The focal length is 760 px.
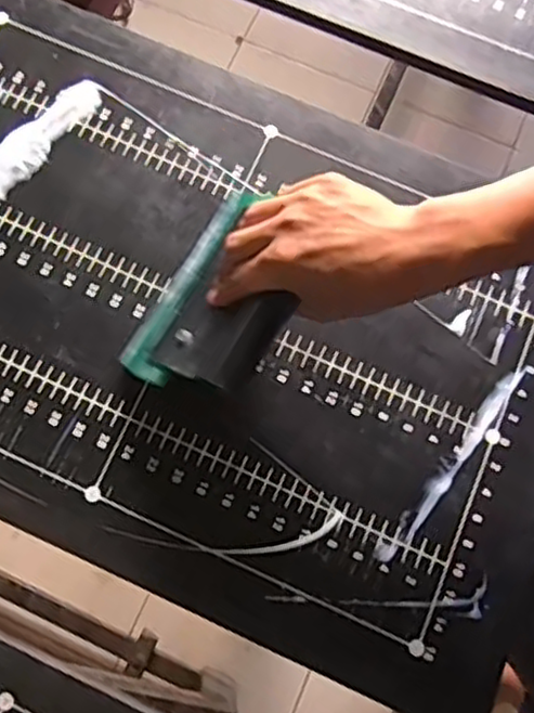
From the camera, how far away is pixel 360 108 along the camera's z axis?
5.644 feet

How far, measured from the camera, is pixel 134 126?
61.5 cm

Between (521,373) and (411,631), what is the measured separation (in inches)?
8.14

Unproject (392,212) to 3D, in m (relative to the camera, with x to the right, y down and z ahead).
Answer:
(0.077, -0.090, 0.469)

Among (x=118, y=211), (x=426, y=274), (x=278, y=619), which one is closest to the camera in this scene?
(x=426, y=274)

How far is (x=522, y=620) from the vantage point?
1.813 feet

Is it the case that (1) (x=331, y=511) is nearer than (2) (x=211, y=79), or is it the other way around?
(1) (x=331, y=511)

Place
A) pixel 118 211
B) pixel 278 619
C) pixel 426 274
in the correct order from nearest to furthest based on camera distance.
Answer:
pixel 426 274 < pixel 278 619 < pixel 118 211

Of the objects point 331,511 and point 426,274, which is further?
point 331,511

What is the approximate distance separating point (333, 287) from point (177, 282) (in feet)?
0.521

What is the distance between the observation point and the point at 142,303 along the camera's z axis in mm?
583

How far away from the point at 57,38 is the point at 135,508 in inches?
15.67

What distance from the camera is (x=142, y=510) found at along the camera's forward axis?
0.551m

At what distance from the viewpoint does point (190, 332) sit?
1.729 feet

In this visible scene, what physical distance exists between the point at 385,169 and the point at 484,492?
0.872ft

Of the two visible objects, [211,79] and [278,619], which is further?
[211,79]

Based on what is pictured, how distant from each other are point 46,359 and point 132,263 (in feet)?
0.325

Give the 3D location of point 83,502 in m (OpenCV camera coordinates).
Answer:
(-0.132, 0.103, 0.545)

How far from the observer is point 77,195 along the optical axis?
0.600 meters

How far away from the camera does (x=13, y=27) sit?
0.627 m

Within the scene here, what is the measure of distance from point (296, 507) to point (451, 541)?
0.373 ft

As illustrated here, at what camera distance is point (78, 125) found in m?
0.609

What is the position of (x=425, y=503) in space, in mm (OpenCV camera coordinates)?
(114, 106, 565)
